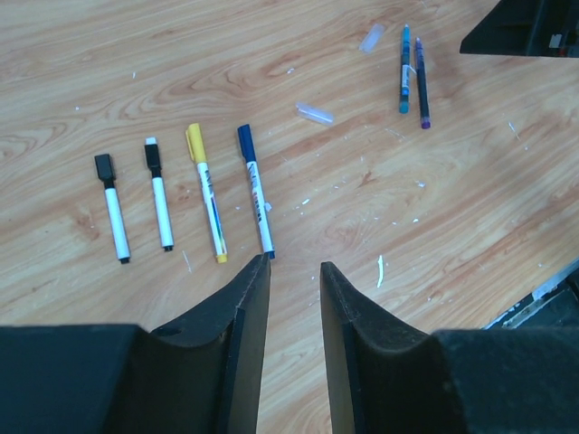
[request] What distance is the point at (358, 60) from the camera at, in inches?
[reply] 16.4 in
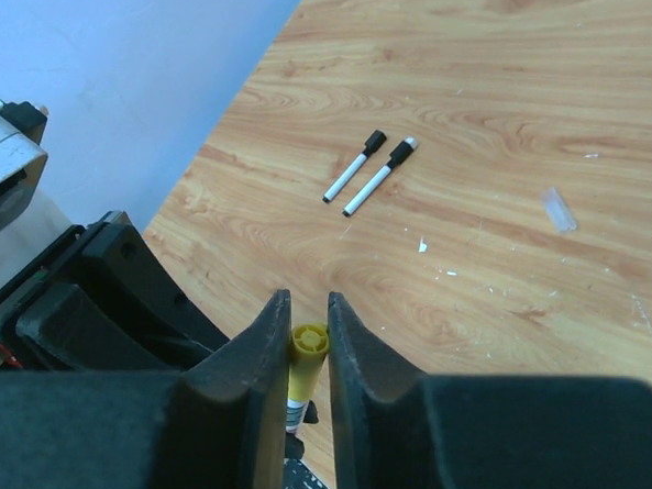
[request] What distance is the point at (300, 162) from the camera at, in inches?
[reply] 22.5 in
